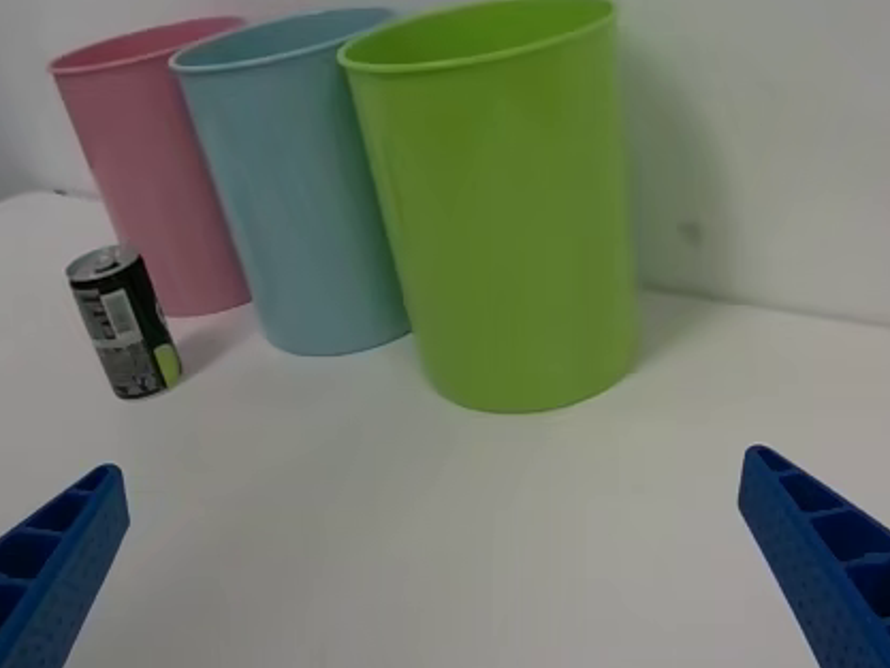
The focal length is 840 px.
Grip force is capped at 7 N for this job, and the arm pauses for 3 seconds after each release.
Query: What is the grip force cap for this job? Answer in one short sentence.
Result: The grip force is capped at 7 N.
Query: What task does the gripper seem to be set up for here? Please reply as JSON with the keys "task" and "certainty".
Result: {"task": "possibly picking up the drink can and dropping it into one of the bins", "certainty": "likely but not confirmed"}
Query: Tell me the actual length of the can seen at (122, 323). In centimetres, please.
Result: 11
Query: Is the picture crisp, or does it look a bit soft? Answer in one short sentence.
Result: The picture looks a bit soft, with fine details slightly blurred.
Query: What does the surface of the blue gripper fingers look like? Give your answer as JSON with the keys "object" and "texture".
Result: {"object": "blue gripper fingers", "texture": "small dots along the faces, with hollow ribbed openings in the sides"}
Query: Let's figure out how wide the can seen at (122, 323) is. In centimetres, please.
Result: 5
